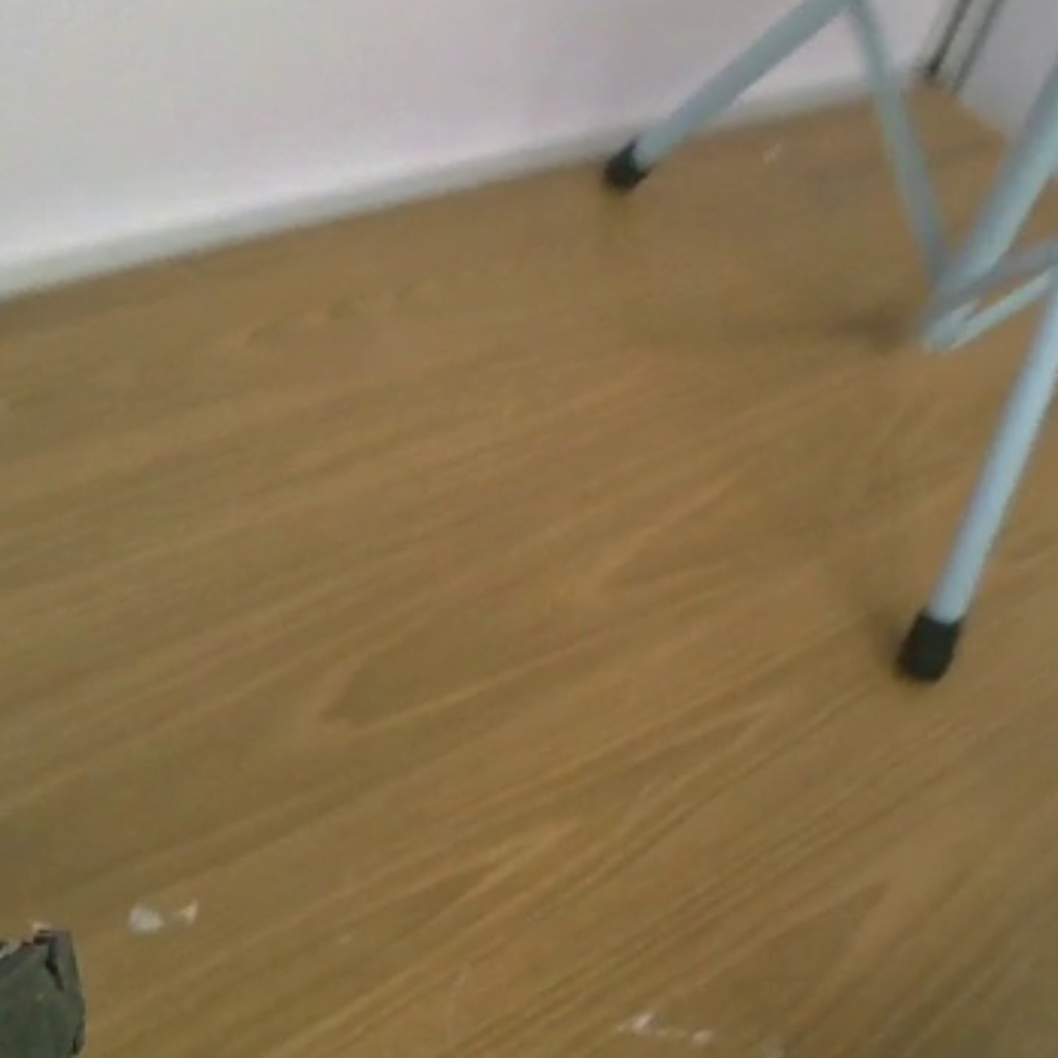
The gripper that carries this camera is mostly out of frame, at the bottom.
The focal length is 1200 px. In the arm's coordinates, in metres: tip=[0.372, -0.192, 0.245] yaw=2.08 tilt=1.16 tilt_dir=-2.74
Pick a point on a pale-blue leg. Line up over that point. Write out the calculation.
Pale-blue leg: at (1010, 454)
Spot straight below the gripper: below the picture
Gap right in the picture ~ 0.173 m
Gap up in the picture ~ 0.261 m
Picture right, in the arm's axes = (cos(yaw), sin(yaw)) = (cos(2.08), sin(2.08)) = (-0.487, 0.873)
Picture up, in the arm's axes = (-sin(yaw), cos(yaw)) = (-0.873, -0.487)
Move = gap right * picture right + gap up * picture up = 0.173 * (-0.487, 0.873) + 0.261 * (-0.873, -0.487) = (-0.312, 0.024) m
Target = tip + move = (0.372, -0.192) + (-0.312, 0.024) = (0.060, -0.168) m
Length of the move = sqrt((-0.312)**2 + 0.024**2) = 0.313 m
Lined up before the move (within 0.02 m)? 0.313 >= 0.02, so no
